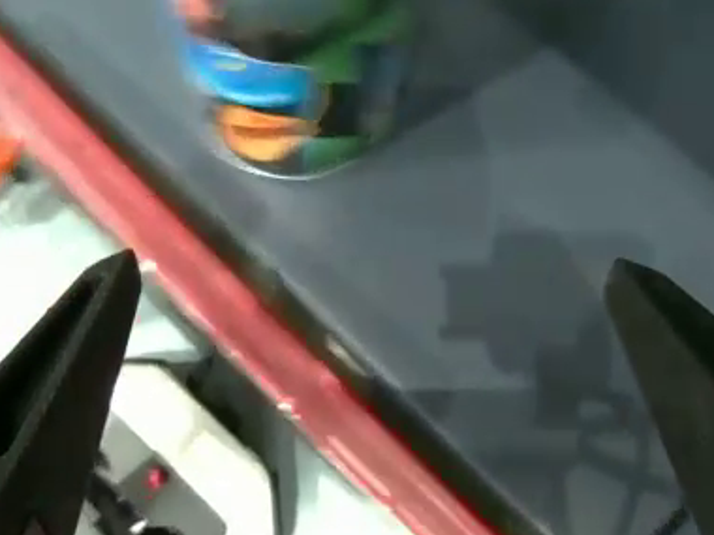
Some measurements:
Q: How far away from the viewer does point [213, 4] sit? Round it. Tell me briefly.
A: Close to 13 cm.
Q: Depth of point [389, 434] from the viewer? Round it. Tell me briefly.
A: Looks like 19 cm.
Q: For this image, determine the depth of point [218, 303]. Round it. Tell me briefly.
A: Approximately 21 cm.
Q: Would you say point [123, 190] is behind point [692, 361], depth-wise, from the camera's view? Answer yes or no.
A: yes
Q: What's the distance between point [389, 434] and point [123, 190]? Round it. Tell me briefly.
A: I get 12 cm.
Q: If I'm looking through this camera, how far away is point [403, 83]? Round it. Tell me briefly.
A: It's roughly 22 cm from the lens.
